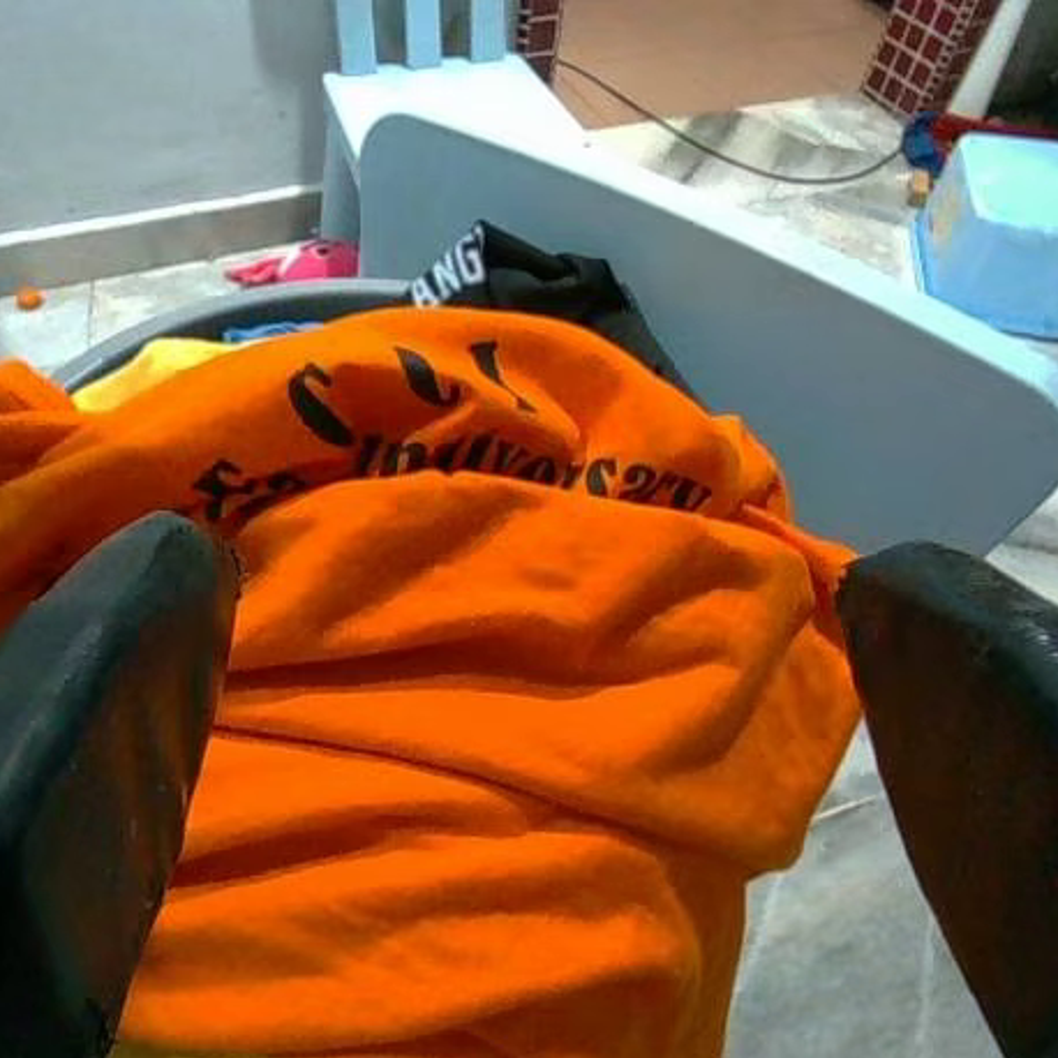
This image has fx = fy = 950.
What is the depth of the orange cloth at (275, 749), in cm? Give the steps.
True span ≈ 17.5 cm
Edges: (227, 1054), (344, 322)
Span in the image = √((344 - 227)² + (1054 - 322)²) = 741 px
Distance = focal length · true span / span in the image = 950 · 17.5 / 741 = 22.4 cm
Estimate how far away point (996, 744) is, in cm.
7.3
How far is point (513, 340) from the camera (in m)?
0.258
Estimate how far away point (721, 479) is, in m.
0.271
